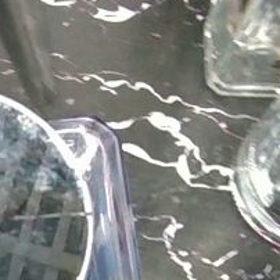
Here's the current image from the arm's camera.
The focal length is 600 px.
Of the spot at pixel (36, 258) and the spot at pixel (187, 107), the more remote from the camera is the spot at pixel (187, 107).
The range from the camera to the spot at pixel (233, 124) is 43 centimetres.
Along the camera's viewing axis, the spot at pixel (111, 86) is 43 centimetres out.
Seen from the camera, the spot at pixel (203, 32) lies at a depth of 45 centimetres.
